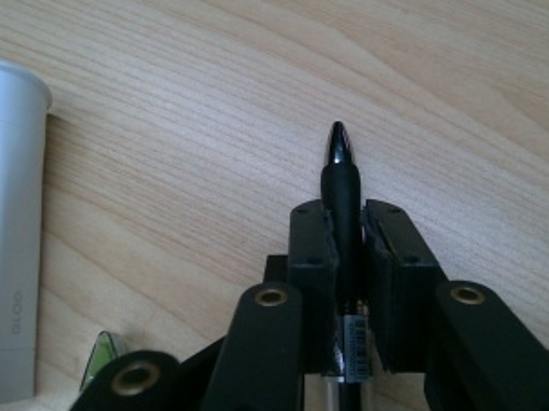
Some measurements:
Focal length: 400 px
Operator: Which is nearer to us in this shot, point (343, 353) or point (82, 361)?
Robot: point (343, 353)
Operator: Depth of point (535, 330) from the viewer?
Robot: roughly 0.10 metres
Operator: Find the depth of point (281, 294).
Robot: roughly 0.07 metres
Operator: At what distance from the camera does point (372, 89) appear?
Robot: roughly 0.13 metres
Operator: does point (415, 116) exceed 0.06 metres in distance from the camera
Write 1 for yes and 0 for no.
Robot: 1
